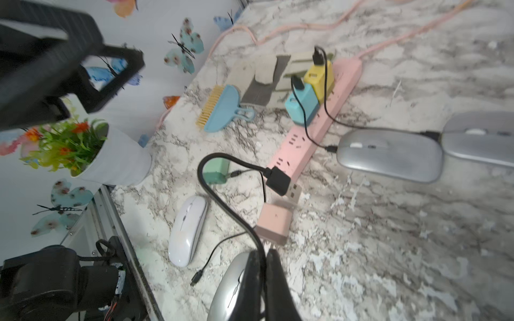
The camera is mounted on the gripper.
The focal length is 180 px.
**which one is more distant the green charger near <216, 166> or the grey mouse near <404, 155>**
green charger

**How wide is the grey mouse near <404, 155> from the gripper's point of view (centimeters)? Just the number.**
5.8

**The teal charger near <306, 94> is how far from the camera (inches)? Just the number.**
9.5

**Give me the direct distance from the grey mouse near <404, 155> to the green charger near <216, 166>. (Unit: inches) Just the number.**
10.9

